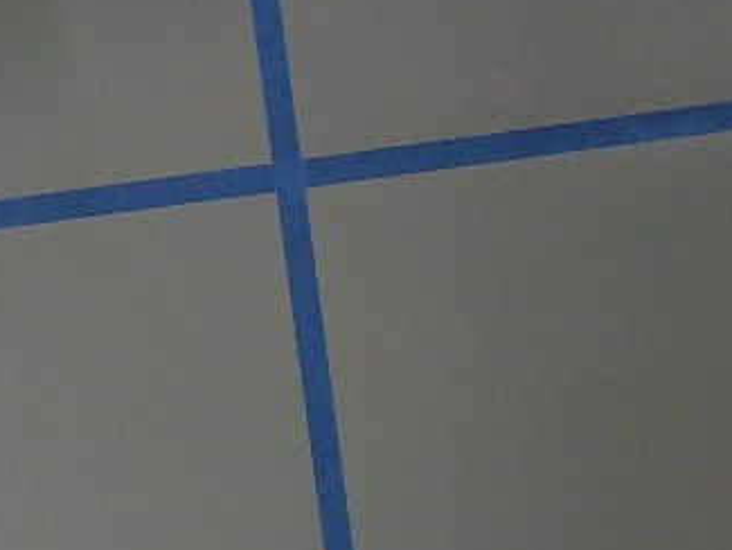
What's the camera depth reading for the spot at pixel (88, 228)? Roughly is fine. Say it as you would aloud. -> Thirty-five centimetres
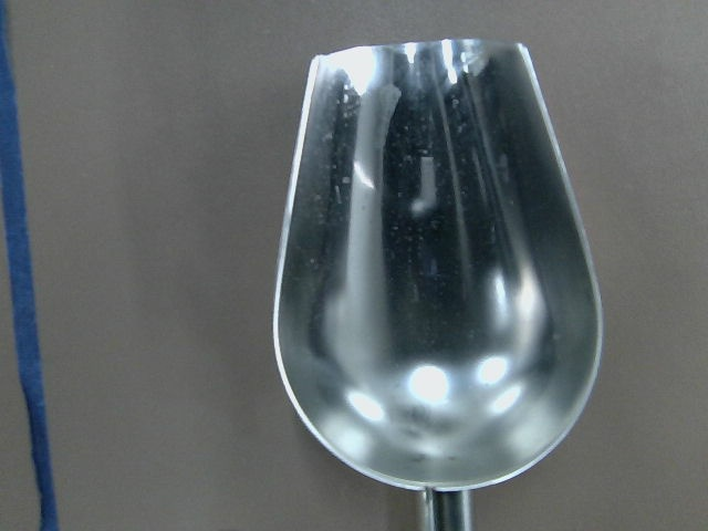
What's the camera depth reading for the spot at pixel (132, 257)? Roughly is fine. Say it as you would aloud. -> Twenty centimetres
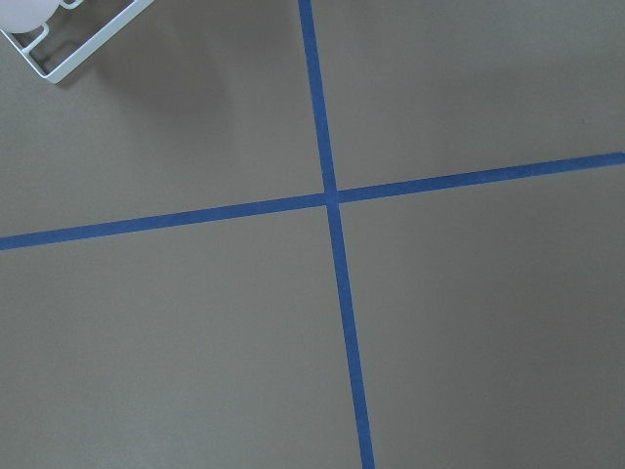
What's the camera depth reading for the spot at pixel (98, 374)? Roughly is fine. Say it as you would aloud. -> Thirty-seven centimetres
